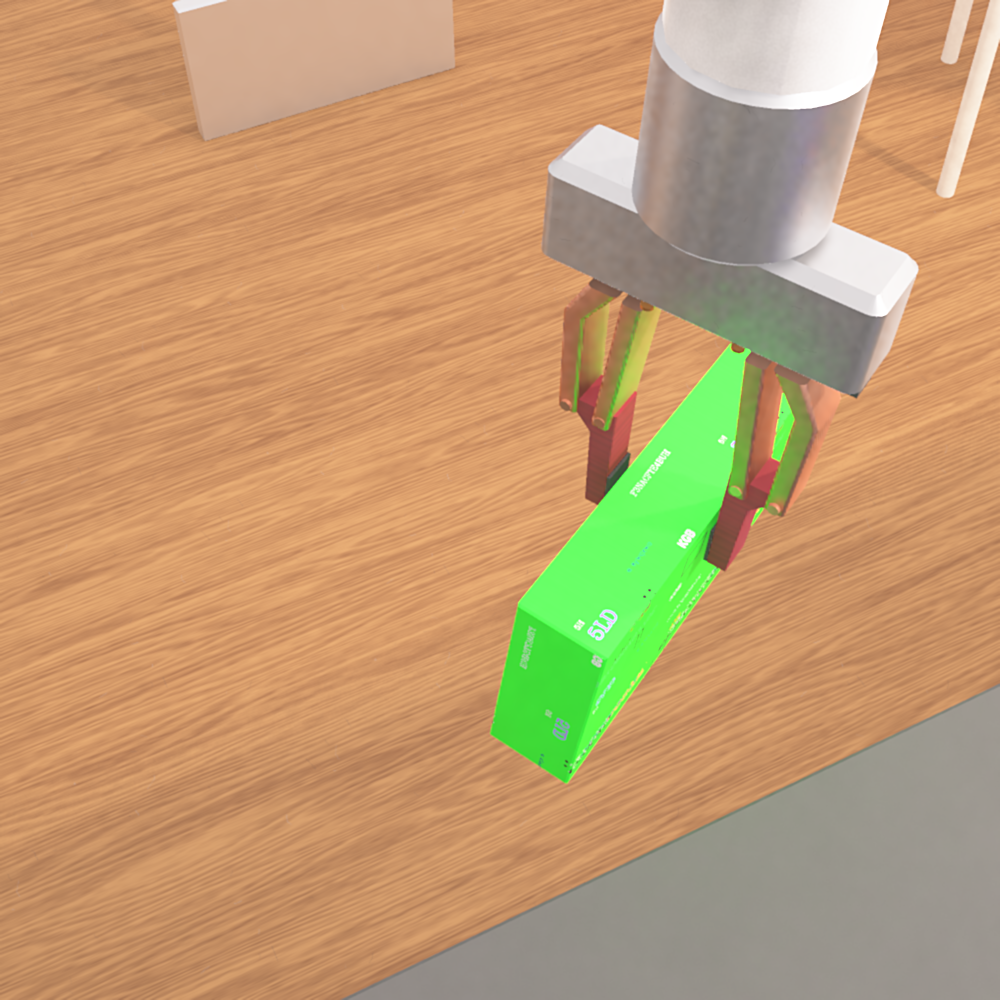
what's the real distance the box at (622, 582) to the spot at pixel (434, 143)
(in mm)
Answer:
~2014 mm.
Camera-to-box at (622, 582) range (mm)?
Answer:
~508 mm.
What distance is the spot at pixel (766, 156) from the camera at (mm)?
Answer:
~393 mm.
